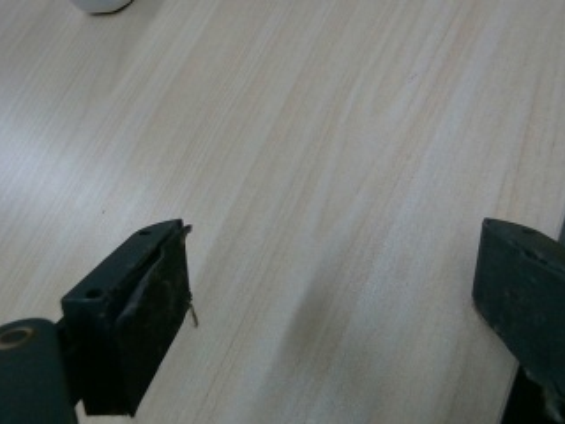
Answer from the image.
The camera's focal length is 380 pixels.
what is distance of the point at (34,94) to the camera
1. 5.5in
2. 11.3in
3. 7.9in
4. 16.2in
2
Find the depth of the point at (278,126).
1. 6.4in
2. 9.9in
1
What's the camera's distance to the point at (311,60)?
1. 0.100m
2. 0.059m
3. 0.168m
3
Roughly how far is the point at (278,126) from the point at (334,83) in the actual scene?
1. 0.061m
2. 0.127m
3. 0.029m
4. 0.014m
3
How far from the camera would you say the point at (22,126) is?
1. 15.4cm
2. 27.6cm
2
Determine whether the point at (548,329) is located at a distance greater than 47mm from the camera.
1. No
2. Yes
2
